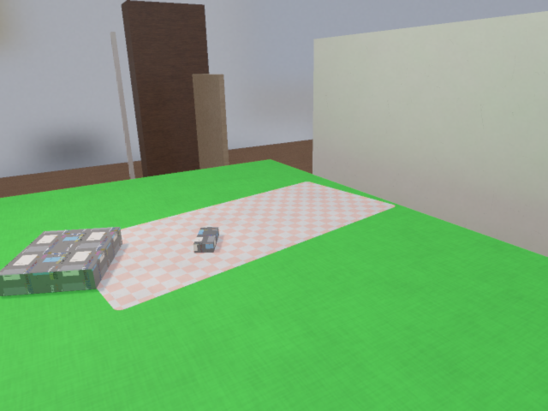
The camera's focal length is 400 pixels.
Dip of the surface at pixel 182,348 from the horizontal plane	0°
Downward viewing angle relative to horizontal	19°
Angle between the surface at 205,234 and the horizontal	0°
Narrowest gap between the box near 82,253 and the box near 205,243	10.6 centimetres
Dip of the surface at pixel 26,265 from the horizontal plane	0°
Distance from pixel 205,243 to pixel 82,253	15.2 centimetres
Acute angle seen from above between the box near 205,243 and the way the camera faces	0°
